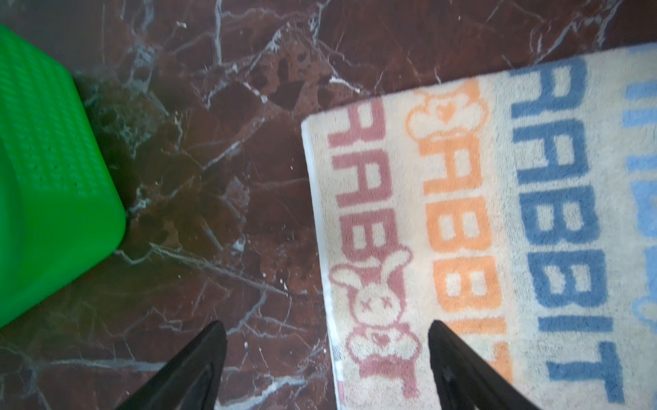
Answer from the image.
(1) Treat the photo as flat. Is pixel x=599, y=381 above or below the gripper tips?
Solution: Pixel x=599, y=381 appears below the gripper tips in the photo.
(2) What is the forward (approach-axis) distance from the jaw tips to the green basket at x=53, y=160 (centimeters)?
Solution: Roughly 10.8 cm.
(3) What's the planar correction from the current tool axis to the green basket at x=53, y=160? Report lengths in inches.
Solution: Move the gripper 7.9 in left and 1.5 in up.
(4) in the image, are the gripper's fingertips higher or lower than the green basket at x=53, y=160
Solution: The gripper's fingertips are lower in the image.
